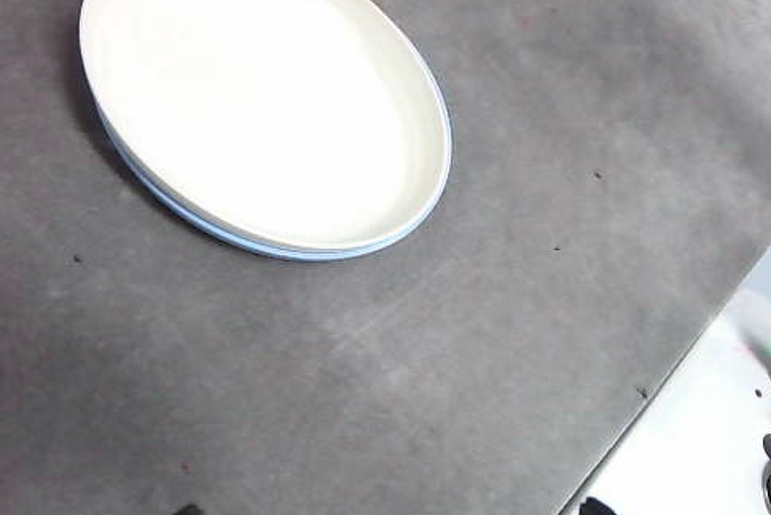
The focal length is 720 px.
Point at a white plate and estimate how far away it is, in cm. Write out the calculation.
Location: (265, 102)
Endpoints: (97, 113), (446, 113)
Apparent span = 446 - 97 = 349 px
Real span ≈ 19.6 cm
Depth = focal length * real span / apparent span = 720 * 19.6 / 349 = 40.4 cm
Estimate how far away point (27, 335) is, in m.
0.317
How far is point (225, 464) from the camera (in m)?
0.333
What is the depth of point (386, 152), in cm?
44.0
